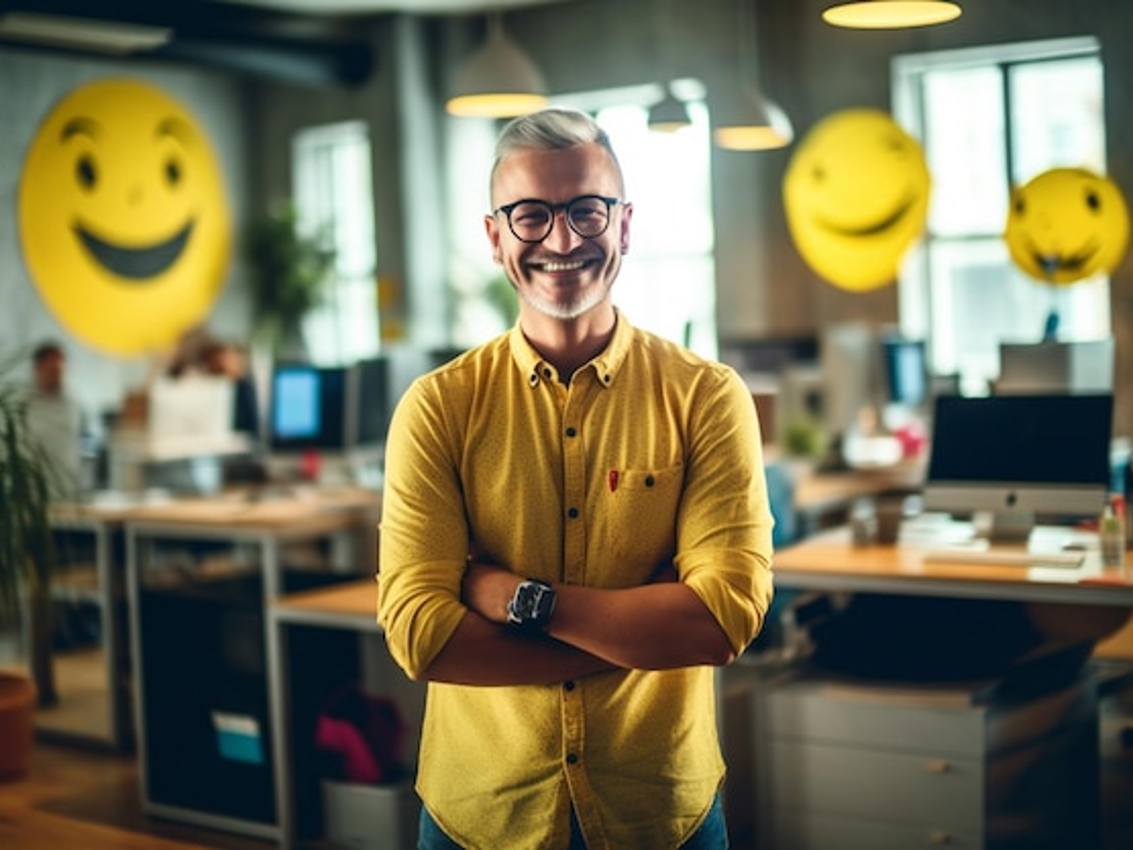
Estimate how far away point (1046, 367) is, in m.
4.723
